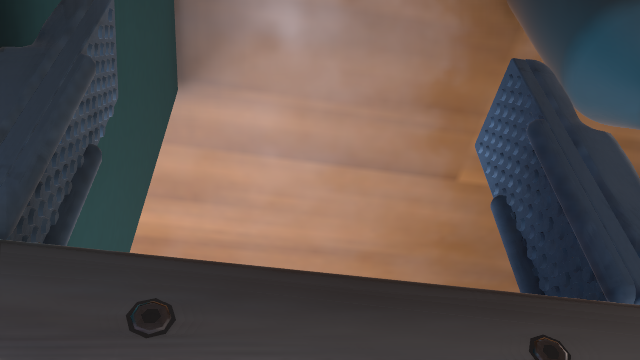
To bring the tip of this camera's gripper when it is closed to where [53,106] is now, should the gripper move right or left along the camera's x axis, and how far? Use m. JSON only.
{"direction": "left", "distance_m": 0.043}

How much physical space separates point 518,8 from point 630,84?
0.340 ft

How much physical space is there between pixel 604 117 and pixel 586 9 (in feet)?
0.160

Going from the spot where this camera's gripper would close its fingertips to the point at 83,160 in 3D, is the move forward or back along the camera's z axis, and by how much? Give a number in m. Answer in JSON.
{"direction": "back", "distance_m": 0.027}

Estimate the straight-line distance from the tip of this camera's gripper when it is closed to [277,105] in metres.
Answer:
0.266

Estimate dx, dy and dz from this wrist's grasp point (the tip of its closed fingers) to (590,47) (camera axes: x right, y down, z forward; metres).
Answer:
(0.119, -0.031, 0.108)

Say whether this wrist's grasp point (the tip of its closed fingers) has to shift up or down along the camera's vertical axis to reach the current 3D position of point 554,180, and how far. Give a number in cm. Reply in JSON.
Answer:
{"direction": "down", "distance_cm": 2.6}

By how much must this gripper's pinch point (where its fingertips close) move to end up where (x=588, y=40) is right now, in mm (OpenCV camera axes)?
(118, -35, 109)

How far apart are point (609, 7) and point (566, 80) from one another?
3.6 cm

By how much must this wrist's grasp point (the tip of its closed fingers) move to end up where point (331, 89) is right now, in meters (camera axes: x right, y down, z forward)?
(0.010, -0.036, 0.257)

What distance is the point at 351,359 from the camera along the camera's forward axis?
0.201ft

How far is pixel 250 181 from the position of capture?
45.9cm

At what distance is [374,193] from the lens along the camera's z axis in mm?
469

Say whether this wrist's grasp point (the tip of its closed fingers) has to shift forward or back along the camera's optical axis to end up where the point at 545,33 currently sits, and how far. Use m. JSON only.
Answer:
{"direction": "forward", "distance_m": 0.143}

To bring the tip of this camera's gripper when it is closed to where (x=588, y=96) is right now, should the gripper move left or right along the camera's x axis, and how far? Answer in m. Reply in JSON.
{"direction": "right", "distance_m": 0.122}

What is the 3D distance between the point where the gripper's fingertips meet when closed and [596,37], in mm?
165

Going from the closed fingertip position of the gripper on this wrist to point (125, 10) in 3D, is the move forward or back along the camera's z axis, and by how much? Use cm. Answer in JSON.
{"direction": "forward", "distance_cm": 8.9}

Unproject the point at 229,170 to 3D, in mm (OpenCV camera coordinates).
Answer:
(-68, -7, 451)

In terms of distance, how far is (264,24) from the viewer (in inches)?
14.82

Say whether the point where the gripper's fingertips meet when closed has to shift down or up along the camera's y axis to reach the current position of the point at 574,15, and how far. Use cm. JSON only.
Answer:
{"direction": "up", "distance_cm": 4.9}
